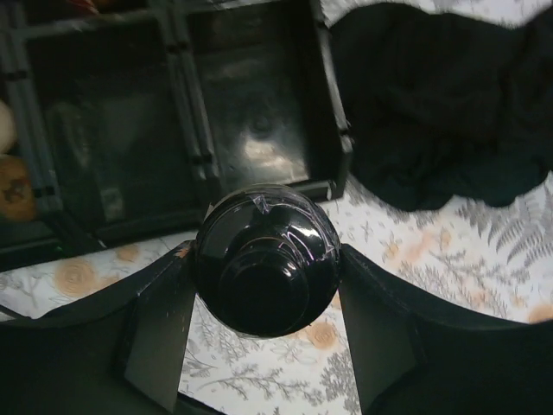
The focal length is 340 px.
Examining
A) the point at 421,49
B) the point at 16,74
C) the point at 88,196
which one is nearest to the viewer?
the point at 16,74

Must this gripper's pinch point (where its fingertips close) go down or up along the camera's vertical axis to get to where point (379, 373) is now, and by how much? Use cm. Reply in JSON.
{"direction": "down", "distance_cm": 2.5}

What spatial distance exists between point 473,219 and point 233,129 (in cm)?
27.6

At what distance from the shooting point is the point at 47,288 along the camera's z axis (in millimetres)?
328

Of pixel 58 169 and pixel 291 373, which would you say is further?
pixel 291 373

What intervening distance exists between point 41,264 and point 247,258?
0.304 meters

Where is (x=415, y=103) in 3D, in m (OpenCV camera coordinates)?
(0.124, -0.092, 0.288)

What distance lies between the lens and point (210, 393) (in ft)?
1.115

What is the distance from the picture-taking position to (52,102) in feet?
0.893

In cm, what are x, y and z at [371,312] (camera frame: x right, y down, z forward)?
(2.9, 2.9, 9.8)

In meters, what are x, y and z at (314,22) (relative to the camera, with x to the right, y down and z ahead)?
(0.036, -0.152, 0.271)

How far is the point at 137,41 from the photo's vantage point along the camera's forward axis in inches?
10.93

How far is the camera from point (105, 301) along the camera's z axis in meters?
0.084

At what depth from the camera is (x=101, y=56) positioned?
29.3cm

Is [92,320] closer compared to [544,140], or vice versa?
[92,320]

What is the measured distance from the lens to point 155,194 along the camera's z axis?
1.086 ft

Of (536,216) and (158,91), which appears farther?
(536,216)

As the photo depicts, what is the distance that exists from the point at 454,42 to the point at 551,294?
11.61 inches

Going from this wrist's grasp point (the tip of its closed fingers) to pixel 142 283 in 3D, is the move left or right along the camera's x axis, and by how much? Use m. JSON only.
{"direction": "left", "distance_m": 0.035}

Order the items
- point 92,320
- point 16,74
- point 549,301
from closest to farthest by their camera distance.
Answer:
point 92,320 < point 16,74 < point 549,301

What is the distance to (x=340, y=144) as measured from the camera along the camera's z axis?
277 mm

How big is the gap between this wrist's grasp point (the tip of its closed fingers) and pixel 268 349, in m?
0.232

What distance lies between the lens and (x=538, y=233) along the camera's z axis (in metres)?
0.374

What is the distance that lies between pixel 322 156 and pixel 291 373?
0.730ft

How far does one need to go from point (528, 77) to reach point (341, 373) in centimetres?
34.1

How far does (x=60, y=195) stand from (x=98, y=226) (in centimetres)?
5.0

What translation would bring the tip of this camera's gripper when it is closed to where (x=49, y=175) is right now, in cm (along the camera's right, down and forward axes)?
(-16.3, -4.4, 10.1)
